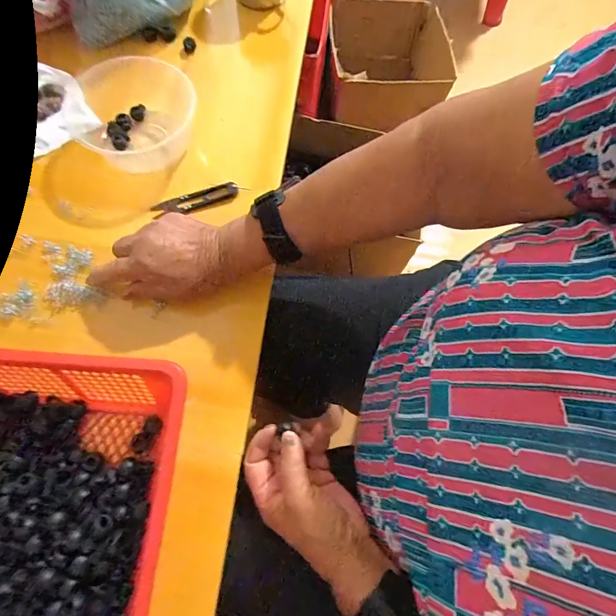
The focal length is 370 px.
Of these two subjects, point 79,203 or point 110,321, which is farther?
point 79,203

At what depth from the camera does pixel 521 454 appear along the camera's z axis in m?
0.18

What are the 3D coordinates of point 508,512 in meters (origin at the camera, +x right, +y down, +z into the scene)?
(0.098, 0.100, 0.179)

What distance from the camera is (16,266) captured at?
0.39m

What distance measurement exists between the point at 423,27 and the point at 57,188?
1115mm

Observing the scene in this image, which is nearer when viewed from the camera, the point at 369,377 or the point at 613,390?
the point at 613,390

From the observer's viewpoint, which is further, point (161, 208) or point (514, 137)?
point (161, 208)

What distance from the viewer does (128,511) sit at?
1.021ft

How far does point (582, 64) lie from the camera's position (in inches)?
7.02

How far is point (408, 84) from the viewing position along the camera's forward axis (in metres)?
0.89

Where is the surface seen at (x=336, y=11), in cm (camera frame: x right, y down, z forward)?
(8.0, -82.1, 101.6)

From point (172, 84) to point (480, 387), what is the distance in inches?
19.81

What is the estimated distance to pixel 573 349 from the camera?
0.17 metres

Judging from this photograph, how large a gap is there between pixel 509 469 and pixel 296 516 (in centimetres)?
18.3

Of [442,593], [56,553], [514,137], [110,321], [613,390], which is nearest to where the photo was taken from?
[613,390]

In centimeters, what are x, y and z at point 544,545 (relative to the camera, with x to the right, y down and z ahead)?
(10.5, 10.5, 16.2)

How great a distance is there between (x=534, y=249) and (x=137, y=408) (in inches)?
13.78

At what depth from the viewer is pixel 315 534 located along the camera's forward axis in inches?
11.44

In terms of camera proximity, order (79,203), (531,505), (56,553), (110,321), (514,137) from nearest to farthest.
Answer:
(531,505)
(514,137)
(56,553)
(110,321)
(79,203)

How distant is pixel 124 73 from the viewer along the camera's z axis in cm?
44.5

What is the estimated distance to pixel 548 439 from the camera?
0.17 metres

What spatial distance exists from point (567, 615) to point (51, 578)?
1.113 ft

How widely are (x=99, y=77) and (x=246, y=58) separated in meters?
0.26
